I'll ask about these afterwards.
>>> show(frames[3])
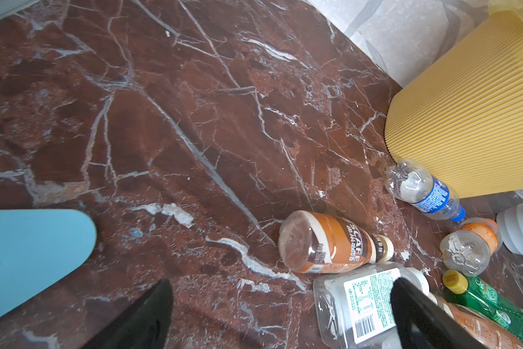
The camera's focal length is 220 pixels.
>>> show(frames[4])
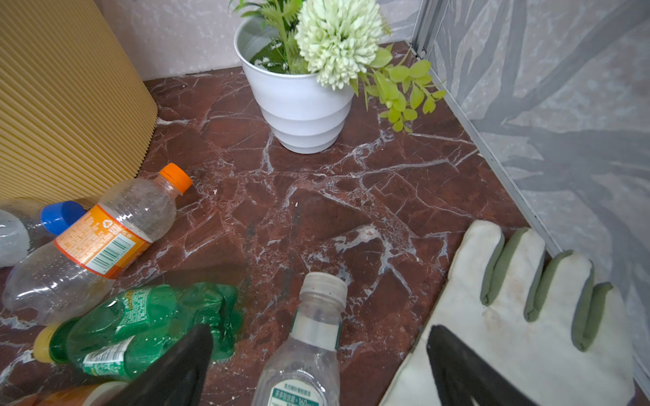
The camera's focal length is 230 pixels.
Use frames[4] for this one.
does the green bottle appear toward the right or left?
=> Left.
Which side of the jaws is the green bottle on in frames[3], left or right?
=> Right.
